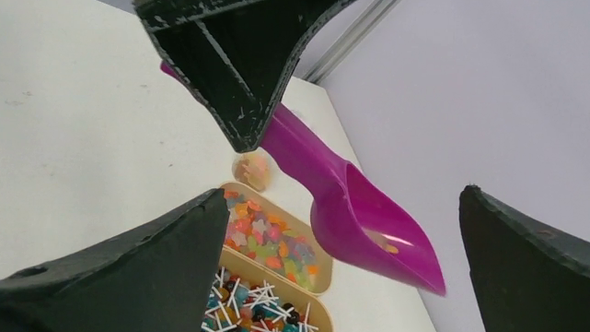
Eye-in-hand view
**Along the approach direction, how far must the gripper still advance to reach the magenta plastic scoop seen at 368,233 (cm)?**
3.2

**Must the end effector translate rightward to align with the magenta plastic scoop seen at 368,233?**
yep

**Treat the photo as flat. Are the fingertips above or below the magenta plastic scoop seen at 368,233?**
above

